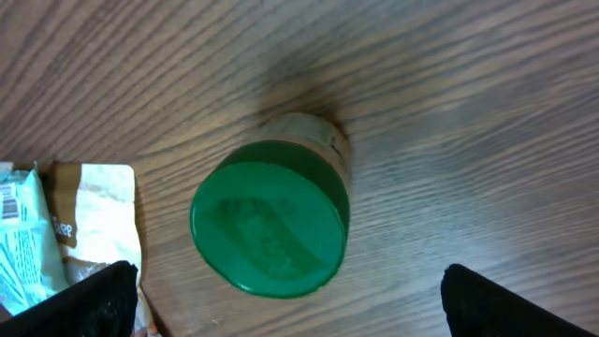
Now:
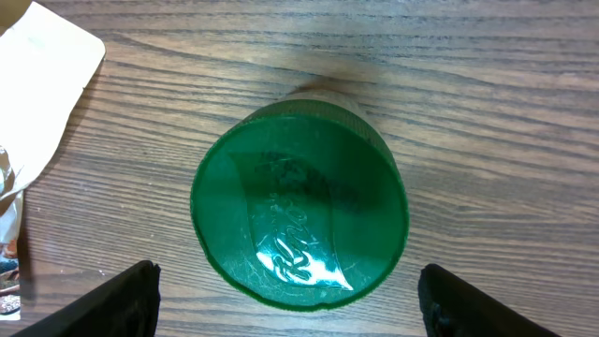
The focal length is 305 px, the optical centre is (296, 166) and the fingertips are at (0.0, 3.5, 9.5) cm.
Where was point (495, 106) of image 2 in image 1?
[417, 49]
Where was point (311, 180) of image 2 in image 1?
[255, 205]
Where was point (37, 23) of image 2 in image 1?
[90, 176]
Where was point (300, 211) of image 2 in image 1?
[264, 227]
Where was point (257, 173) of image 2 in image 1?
[224, 217]
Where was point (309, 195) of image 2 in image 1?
[261, 215]
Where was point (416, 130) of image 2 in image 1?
[366, 105]
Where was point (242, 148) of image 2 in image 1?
[206, 205]
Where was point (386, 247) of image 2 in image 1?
[330, 226]
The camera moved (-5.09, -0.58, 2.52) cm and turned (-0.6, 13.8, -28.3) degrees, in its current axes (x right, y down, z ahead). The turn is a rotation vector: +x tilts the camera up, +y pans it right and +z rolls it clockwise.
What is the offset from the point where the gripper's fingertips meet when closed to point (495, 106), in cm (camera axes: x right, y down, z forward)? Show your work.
Match in image 1: (417, 49)
Lens distortion: small
Without the rotation = (417, 49) rotated by (0.6, -13.8, 28.3) degrees = (378, 104)
Parallax in x = 378 - 495 = -117 px
Pixels from centre = 378 - 296 = 82 px
Depth = (focal length × move right - pixels from centre × move ahead) / parallax = (305 × (-5.09) - 82 × 2.52) / (-117) = (-1552.45 - 206.64) / (-117) = -1759.09 / (-117) = 15.0 cm
Right of the camera = (x - centre x) × depth / focal length = (495 - 296) × 15.0 / 305 = 9.8 cm
Down from the camera = (y - centre y) × depth / focal length = (106 - 166) × 15.0 / 305 = -3.0 cm
Offset = (right, down, depth) - fingertips = (9.8, -3.0, 15.0) - (0.0, 3.5, 9.5) = (9.8, -6.5, 5.5) cm
Between the fingers? no
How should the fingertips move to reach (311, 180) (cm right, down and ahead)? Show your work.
Match in image 1: (255, 205)
Lens distortion: small
Without the rotation = (255, 205) rotated by (0.6, -13.8, 28.3) degrees = (165, 160)
Parallax in x = 165 - 311 = -146 px
Pixels from centre = 165 - 296 = -131 px
Depth = (focal length × move right - pixels from centre × move ahead) / parallax = (305 × (-5.09) - (-131) × 2.52) / (-146) = (-1552.45 - (-330.12)) / (-146) = -1222.33 / (-146) = 8.4 cm
Right of the camera = (x - centre x) × depth / focal length = (311 - 296) × 8.4 / 305 = 0.4 cm
Down from the camera = (y - centre y) × depth / focal length = (180 - 166) × 8.4 / 305 = 0.4 cm
Offset = (right, down, depth) - fingertips = (0.4, 0.4, 8.4) - (0.0, 3.5, 9.5) = (0.4, -3.1, -1.1) cm
Between the fingers? no
